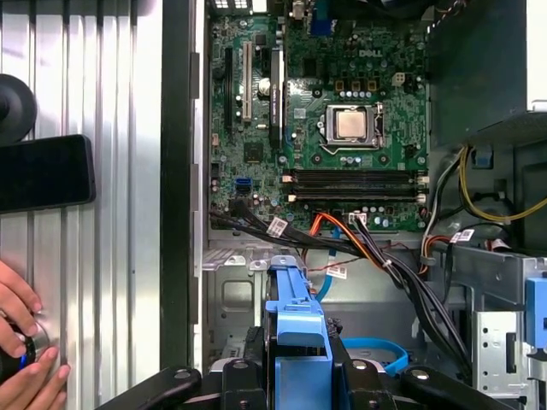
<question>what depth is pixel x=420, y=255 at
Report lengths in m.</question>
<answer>0.364 metres.</answer>
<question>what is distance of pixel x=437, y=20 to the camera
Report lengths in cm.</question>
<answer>36.7 centimetres.</answer>
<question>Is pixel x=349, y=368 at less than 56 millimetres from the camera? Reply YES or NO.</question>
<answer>NO.</answer>
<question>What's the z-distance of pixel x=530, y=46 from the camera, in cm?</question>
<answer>24.1 centimetres.</answer>
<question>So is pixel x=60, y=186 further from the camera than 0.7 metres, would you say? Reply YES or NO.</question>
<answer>NO.</answer>
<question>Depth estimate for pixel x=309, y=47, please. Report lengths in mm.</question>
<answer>381 millimetres.</answer>
